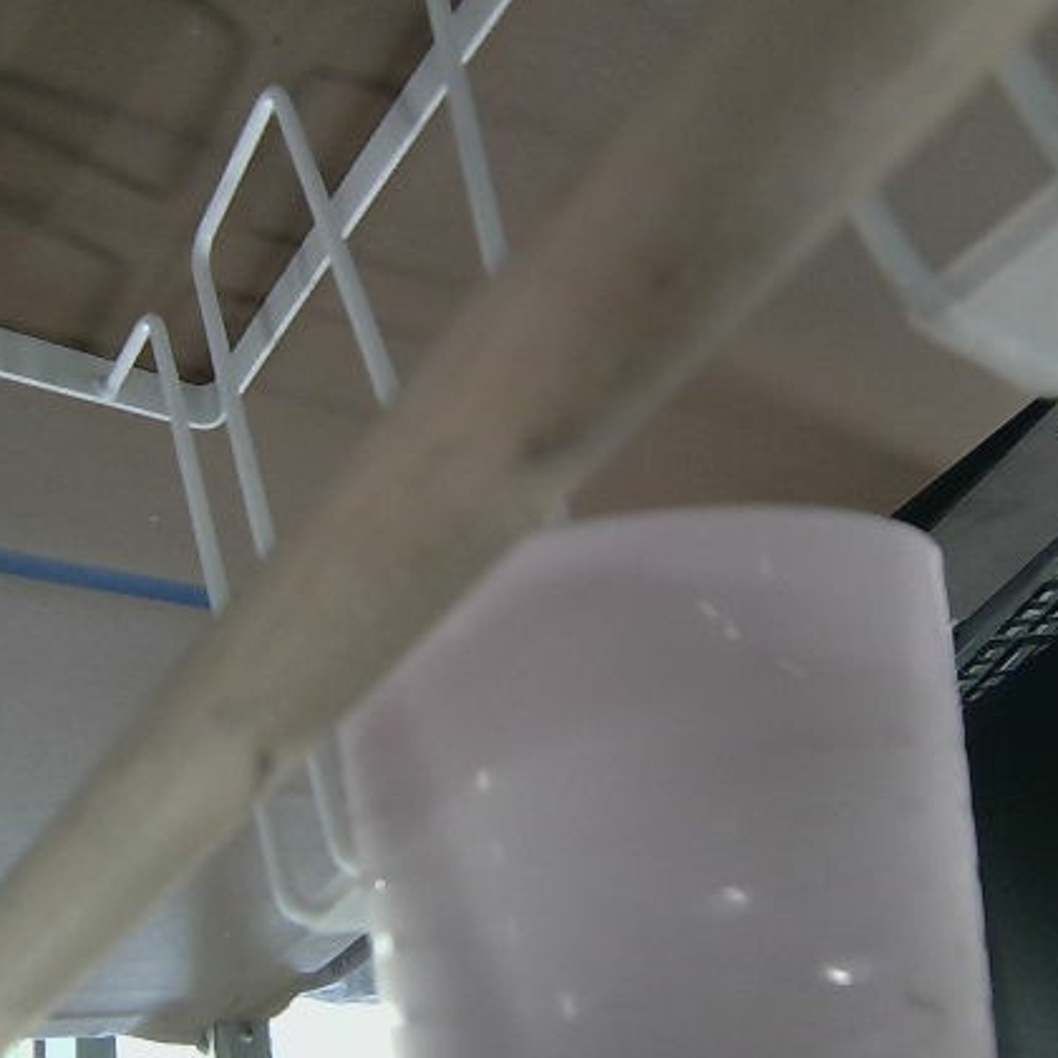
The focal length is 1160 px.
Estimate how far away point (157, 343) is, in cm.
26.2
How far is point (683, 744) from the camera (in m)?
0.09
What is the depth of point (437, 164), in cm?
25.7
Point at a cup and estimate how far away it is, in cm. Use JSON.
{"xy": [656, 792], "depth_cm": 9.3}
